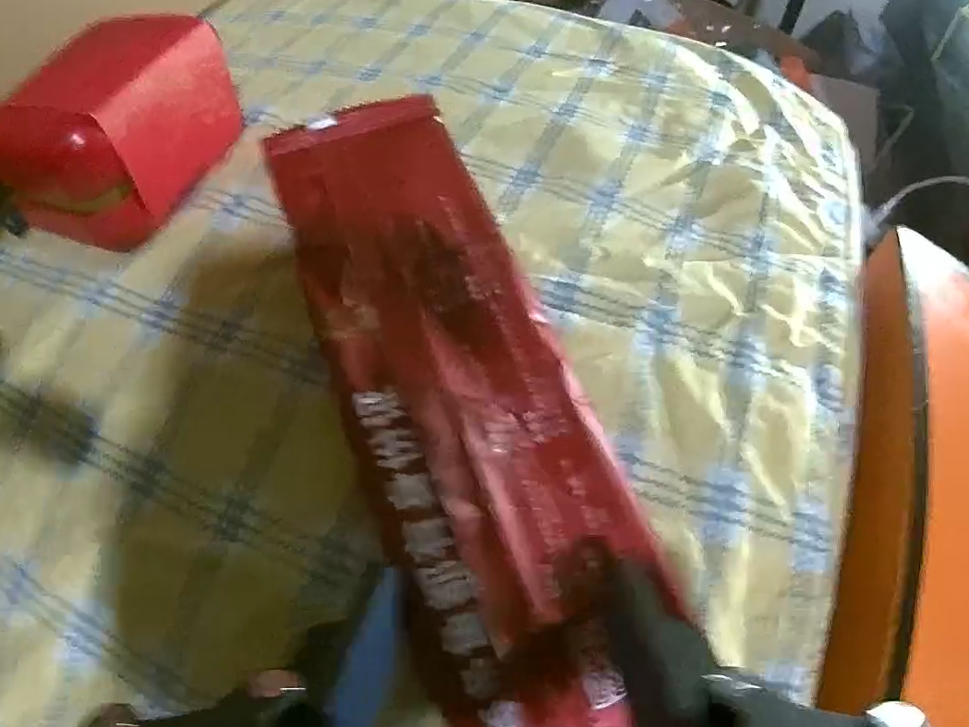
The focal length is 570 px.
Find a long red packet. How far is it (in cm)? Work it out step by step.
Position in the image: (491, 477)
Opposite edges: (385, 548), (609, 449)
Size in the image = √((609 − 385)² + (548 − 449)²) = 245 px
Real size ≈ 5.8 cm
Depth = focal length × real size ÷ size in the image = 570 × 5.8 ÷ 245 = 13.5 cm
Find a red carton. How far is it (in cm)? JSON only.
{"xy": [116, 127], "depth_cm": 12.3}
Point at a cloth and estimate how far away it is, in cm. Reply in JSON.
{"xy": [147, 460], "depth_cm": 13.6}
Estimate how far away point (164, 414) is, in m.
0.141
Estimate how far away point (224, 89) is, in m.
0.158
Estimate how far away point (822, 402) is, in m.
0.156
